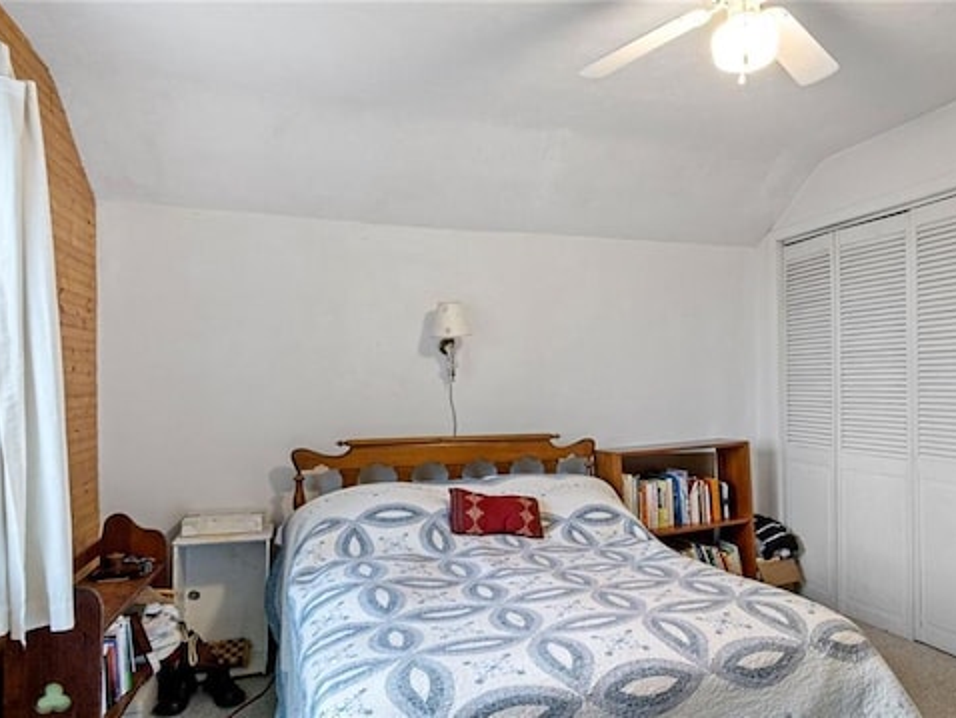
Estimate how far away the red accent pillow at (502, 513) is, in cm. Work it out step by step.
Opposite edges: (448, 510), (542, 518)
Real span ≈ 39.2 cm
Span in pixels = √((542 - 448)² + (518 - 510)²) = 94 px
Focal length ≈ 760 px
Distance = focal length · real span / span in pixels = 760 · 39.2 / 94 = 316.9 cm
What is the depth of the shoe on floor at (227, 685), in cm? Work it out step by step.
Opposite edges: (207, 668), (236, 706)
Real span ≈ 18.3 cm
Span in pixels = √((236 - 207)² + (706 - 668)²) = 48 px
Distance = focal length · real span / span in pixels = 760 · 18.3 / 48 = 289.8 cm
